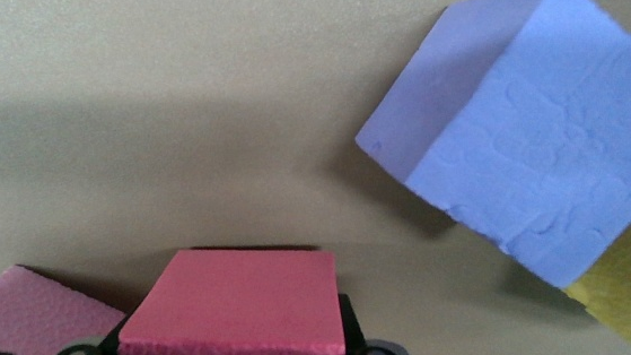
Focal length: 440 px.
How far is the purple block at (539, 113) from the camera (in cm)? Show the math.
Actual span ≈ 5.9 cm
Opposite edges: (463, 222), (608, 16)
Apparent span = √((608 - 463)² + (222 - 16)²) = 252 px
Depth = focal length × actual span / apparent span = 440 × 5.9 / 252 = 10.3 cm
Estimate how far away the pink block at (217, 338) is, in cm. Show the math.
Actual span ≈ 5.9 cm
Opposite edges: (120, 338), (343, 338)
Apparent span = 343 - 120 = 223 px
Depth = focal length × actual span / apparent span = 440 × 5.9 / 223 = 11.6 cm
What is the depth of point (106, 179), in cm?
16.8
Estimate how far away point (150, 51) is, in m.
0.157
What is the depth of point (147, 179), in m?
0.169
